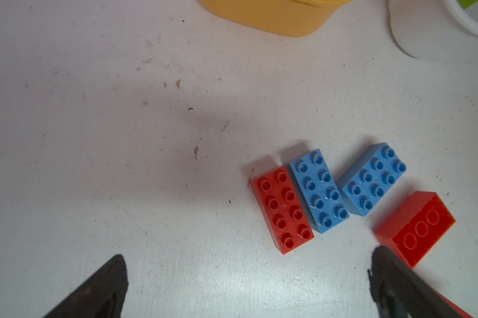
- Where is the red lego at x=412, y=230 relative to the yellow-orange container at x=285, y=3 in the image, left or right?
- Right
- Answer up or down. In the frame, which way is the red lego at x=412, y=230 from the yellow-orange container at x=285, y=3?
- Down
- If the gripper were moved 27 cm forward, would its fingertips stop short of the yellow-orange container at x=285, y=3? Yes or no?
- No
